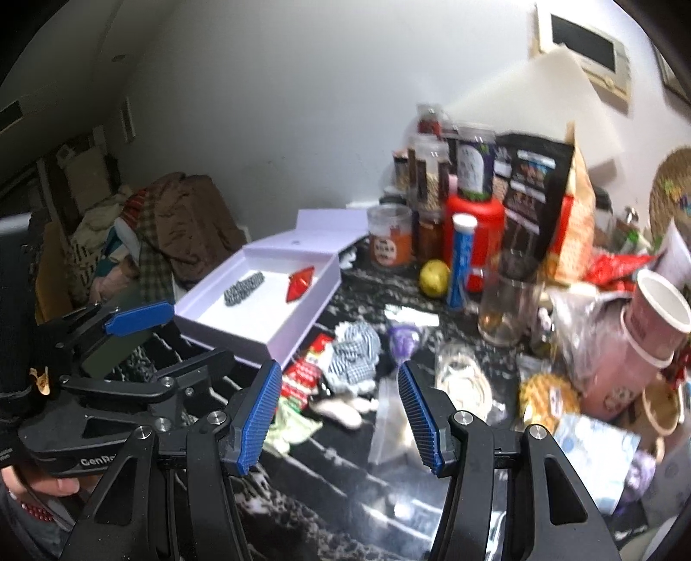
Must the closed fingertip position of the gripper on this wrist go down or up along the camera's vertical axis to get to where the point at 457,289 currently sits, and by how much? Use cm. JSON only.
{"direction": "up", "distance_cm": 4.4}

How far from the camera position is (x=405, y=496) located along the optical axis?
0.630 feet

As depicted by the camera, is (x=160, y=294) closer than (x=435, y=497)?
No

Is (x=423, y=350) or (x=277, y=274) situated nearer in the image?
(x=423, y=350)

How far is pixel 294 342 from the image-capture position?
0.367m

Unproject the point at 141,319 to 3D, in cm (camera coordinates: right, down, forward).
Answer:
(-14.9, 1.9, 15.8)

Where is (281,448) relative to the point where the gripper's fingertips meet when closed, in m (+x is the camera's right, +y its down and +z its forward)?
(-0.061, 0.120, 0.106)

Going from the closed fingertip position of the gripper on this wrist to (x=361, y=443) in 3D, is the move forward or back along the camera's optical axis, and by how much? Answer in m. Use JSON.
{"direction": "forward", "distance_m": 0.118}

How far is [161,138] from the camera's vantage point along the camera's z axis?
108.9 cm

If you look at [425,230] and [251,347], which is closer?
[251,347]

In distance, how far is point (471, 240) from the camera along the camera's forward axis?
32.1cm

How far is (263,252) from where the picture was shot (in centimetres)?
52.4

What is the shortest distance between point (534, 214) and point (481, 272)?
0.131 metres

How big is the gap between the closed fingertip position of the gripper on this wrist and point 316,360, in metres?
0.216

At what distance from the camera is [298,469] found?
228 mm

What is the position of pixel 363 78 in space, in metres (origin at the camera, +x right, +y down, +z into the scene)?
(0.055, -0.528, 0.489)

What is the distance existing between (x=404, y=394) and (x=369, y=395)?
203 millimetres

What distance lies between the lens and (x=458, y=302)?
0.381 metres

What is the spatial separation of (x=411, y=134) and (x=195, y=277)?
33.63 inches

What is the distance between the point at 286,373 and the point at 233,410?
0.830 ft

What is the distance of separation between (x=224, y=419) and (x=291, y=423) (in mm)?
212

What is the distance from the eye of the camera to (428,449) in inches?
2.73

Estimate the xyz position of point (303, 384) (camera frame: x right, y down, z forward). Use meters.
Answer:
(-0.045, 0.108, 0.307)

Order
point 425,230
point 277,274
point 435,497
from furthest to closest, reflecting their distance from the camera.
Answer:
point 277,274 → point 425,230 → point 435,497

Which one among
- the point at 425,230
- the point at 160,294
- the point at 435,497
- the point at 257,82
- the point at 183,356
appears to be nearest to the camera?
the point at 435,497

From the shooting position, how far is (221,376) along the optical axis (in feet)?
0.447

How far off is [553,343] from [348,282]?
354 mm
